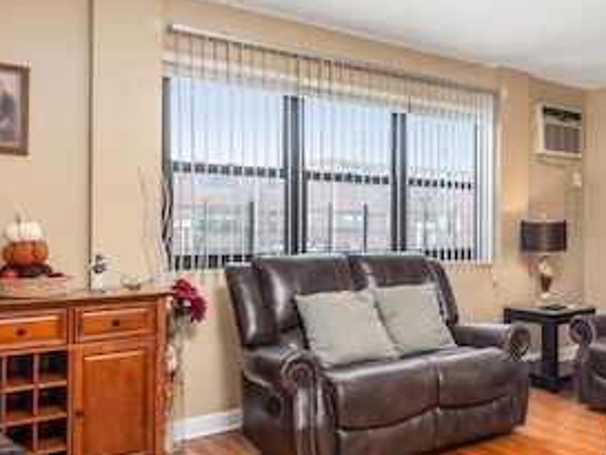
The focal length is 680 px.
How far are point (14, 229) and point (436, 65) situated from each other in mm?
3010

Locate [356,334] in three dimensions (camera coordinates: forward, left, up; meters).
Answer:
(3.69, -0.31, -0.58)

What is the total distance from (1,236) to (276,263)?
1313mm

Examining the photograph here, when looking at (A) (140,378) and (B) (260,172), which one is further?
(B) (260,172)

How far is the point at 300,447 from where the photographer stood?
315 centimetres

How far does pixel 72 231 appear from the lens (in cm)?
370

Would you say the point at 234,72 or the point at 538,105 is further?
the point at 538,105

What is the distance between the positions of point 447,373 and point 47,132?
7.69 feet

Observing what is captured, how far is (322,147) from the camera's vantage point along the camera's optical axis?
14.6 ft

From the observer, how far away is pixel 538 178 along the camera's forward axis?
216 inches

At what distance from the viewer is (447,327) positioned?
162 inches

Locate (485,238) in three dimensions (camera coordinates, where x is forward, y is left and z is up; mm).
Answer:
(5205, -1459, -89)

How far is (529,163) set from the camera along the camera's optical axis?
5.42 m

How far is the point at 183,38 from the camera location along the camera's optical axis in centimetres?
399

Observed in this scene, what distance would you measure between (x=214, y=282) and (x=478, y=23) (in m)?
2.28

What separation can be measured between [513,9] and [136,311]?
8.71 ft

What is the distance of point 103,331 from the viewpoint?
10.8 feet

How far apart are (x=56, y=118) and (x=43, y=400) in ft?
4.46

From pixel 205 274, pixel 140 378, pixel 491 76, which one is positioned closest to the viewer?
pixel 140 378

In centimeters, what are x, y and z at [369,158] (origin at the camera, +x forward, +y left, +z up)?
(465, -48, 48)

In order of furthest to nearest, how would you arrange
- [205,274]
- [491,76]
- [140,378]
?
[491,76] → [205,274] → [140,378]

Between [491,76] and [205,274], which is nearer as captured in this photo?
[205,274]

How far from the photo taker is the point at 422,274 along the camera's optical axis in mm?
4292
